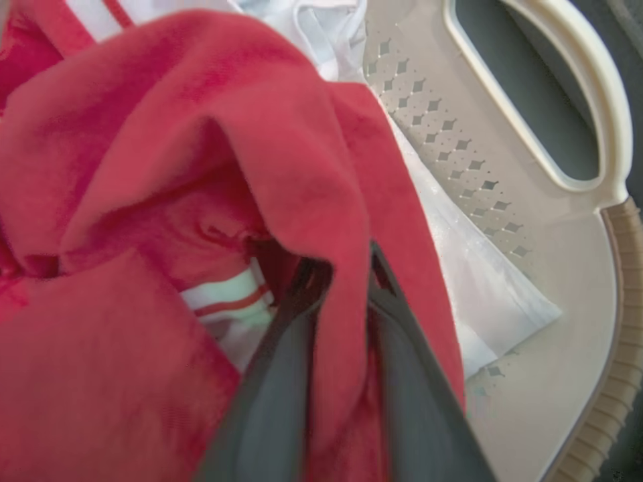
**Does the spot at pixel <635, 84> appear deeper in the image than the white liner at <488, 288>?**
Yes.

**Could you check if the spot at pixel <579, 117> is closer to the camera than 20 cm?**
No.

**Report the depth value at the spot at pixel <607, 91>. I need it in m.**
0.10 m.

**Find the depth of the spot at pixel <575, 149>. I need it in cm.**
30 cm.

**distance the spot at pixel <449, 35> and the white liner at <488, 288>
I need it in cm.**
12 cm.

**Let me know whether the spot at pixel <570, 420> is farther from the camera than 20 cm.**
No.

